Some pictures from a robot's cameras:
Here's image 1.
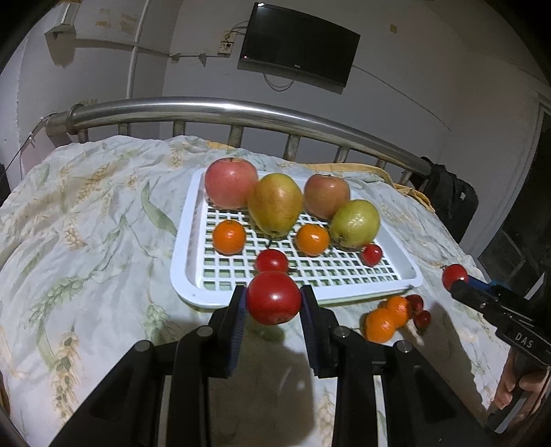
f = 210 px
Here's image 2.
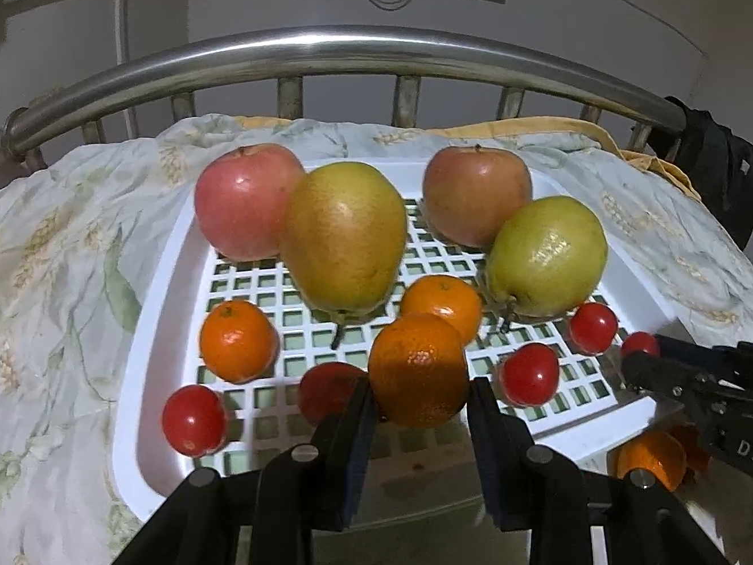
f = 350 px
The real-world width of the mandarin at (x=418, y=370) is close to 3.1 cm.
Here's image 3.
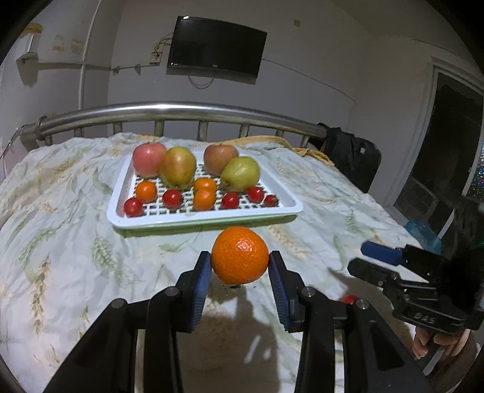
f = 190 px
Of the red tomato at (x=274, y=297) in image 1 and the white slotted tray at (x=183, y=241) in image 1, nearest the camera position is the red tomato.
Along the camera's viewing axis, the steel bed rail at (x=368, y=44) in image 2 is 30.5 cm out.
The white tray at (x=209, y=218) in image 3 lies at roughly 24.1 cm from the camera.
